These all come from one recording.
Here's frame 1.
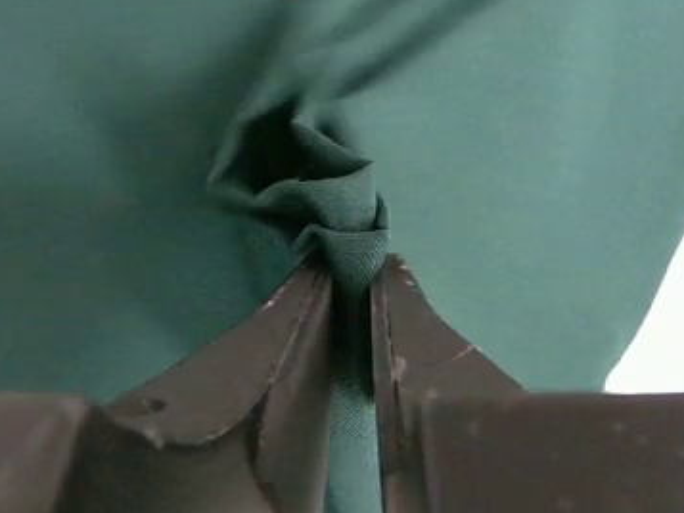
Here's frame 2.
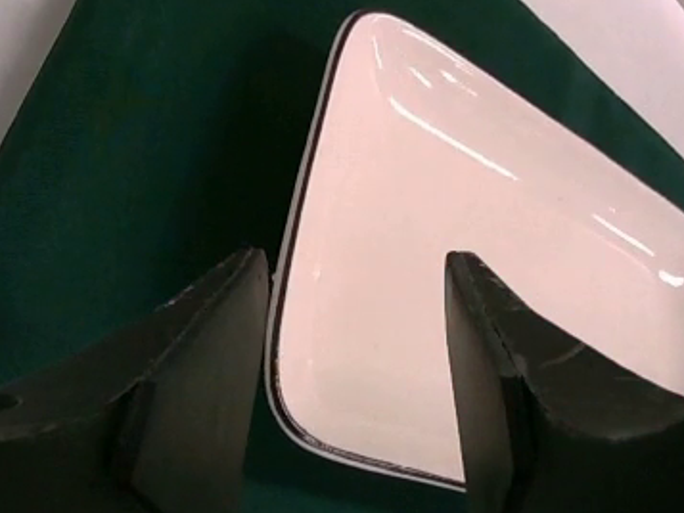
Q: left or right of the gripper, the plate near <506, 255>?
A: right
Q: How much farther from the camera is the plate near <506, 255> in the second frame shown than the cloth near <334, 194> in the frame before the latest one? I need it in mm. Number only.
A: 202
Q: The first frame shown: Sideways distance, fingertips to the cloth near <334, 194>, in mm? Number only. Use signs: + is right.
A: -5
